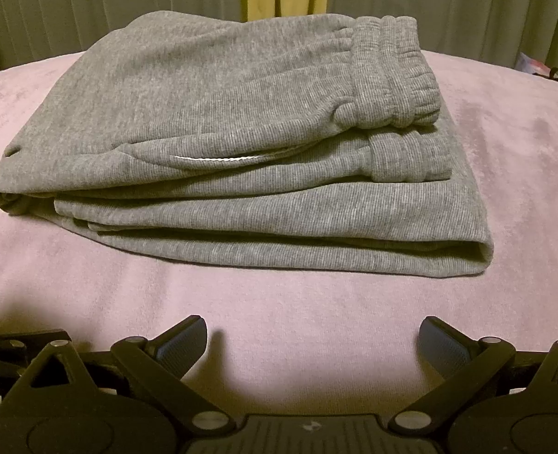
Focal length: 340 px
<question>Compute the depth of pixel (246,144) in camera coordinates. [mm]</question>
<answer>around 158 mm</answer>
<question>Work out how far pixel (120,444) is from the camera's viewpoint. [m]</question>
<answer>around 0.05 m</answer>
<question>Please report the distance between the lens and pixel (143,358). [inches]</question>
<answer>around 3 in</answer>
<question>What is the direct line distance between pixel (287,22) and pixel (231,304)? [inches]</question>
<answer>around 8 in</answer>
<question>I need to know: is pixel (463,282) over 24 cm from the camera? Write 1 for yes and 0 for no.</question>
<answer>0</answer>
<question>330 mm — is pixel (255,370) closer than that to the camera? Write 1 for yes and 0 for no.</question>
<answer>1</answer>
